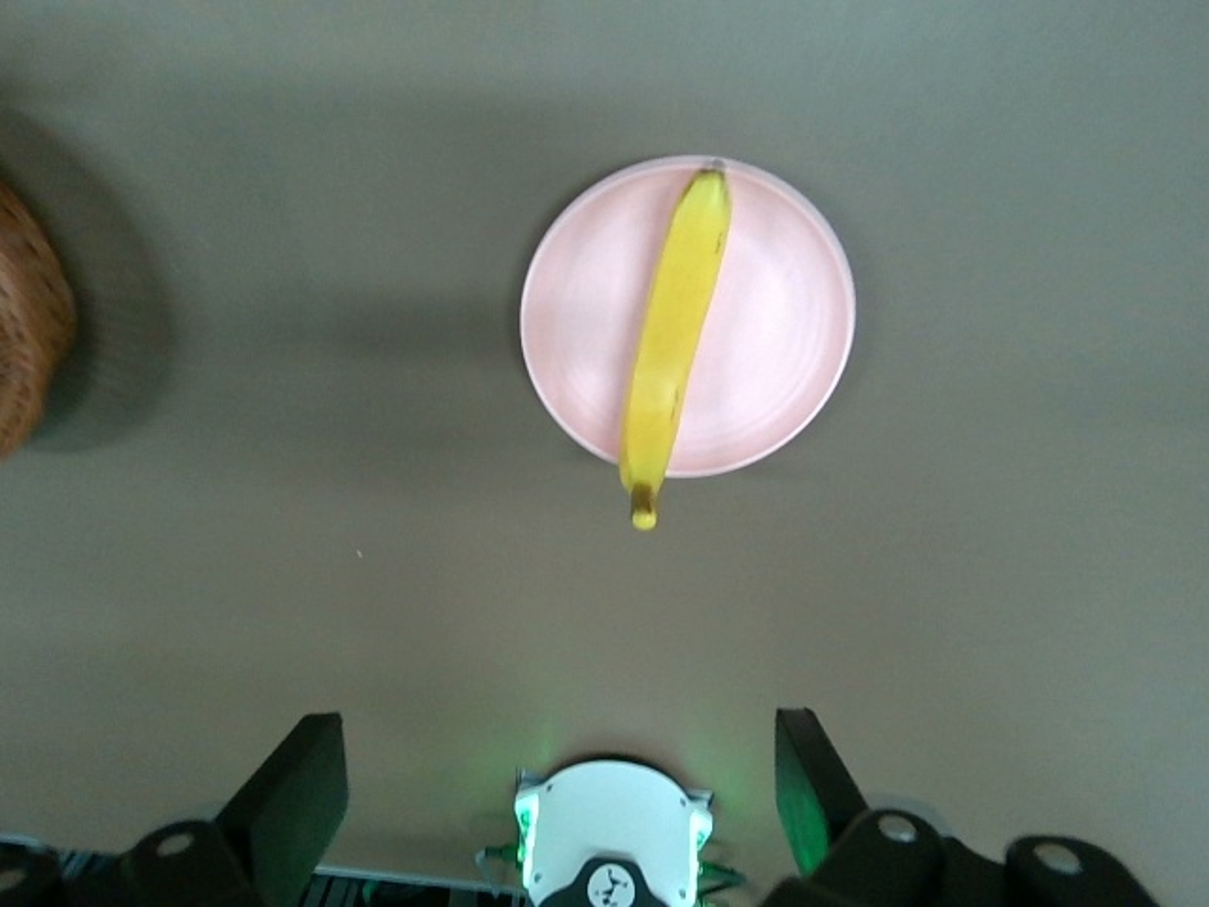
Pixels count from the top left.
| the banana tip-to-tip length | 200 mm |
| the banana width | 33 mm |
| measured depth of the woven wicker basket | 423 mm |
